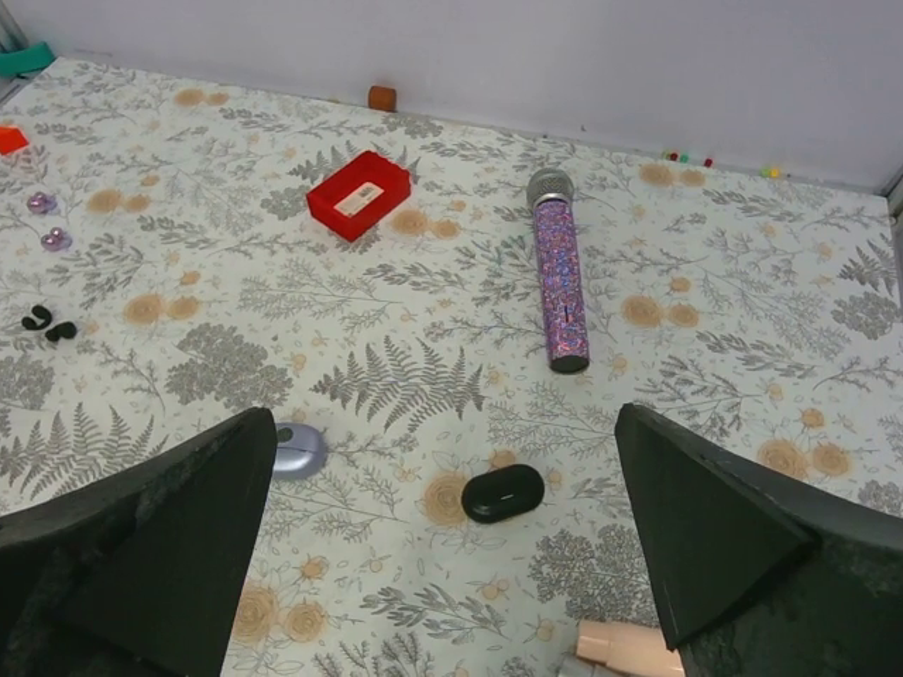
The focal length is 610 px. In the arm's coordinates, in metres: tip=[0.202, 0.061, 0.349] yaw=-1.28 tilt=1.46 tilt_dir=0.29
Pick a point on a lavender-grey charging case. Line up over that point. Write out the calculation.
Lavender-grey charging case: at (299, 461)
Spot straight below the gripper: (464, 638)
Error right in the picture ~ -0.130 m
Error up in the picture ~ 0.128 m
Picture right, in the arm's axes = (cos(yaw), sin(yaw)) = (cos(-1.28), sin(-1.28)) = (0.287, -0.958)
Picture up, in the arm's axes = (-sin(yaw), cos(yaw)) = (0.958, 0.287)
Move = error right * picture right + error up * picture up = -0.130 * (0.287, -0.958) + 0.128 * (0.958, 0.287) = (0.085, 0.161) m
Goal = tip + move = (0.202, 0.061) + (0.085, 0.161) = (0.287, 0.222) m
Length of the move = sqrt(0.085**2 + 0.161**2) = 0.182 m
Already lined up (within 0.02 m)? 0.182 >= 0.02, so no
